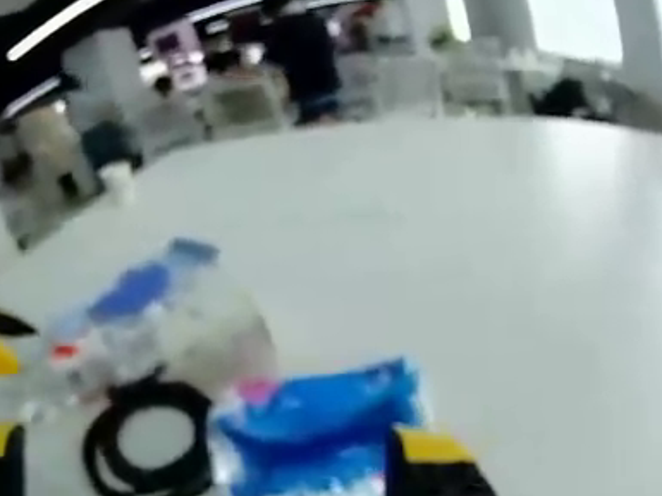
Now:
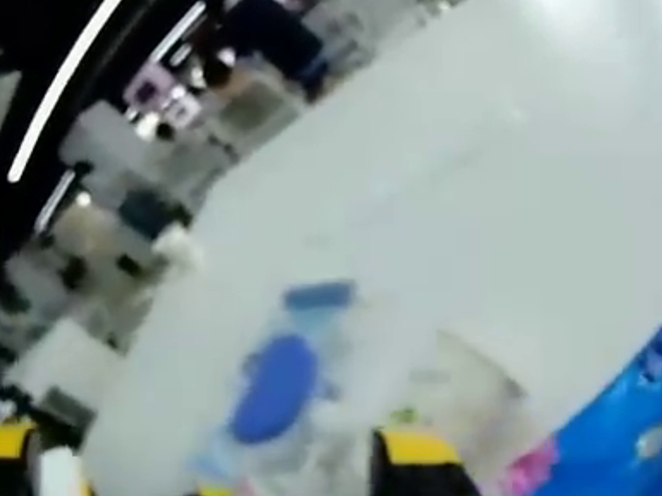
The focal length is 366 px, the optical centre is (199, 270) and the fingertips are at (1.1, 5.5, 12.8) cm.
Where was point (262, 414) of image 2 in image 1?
[116, 304]
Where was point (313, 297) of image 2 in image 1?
[189, 249]
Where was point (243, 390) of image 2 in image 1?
[110, 290]
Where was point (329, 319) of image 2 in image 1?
[190, 266]
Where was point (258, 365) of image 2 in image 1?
[129, 277]
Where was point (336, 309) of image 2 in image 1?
[198, 261]
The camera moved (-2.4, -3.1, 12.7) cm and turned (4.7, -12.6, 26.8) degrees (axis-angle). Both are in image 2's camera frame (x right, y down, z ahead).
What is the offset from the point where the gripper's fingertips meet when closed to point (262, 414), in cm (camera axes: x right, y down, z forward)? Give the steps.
In image 1: (116, 304)
Lens distortion: too large to triangulate
Depth by eye ~ 29.6 cm
Right of the camera ~ 5.4 cm
Down from the camera ~ 12.4 cm
Offset = (right, down, depth) - fingertips = (5.4, 12.4, 29.6) - (1.1, 5.5, 12.8) = (4.3, 6.9, 16.8) cm
Between the fingers? no
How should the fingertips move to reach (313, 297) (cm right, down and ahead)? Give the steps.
In image 1: (189, 249)
Lens distortion: too large to triangulate
Depth by eye ~ 32.7 cm
Right of the camera ~ 10.6 cm
Down from the camera ~ 2.5 cm
Offset = (right, down, depth) - fingertips = (10.6, 2.5, 32.7) - (1.1, 5.5, 12.8) = (9.5, -3.0, 19.9) cm
Between the fingers? no
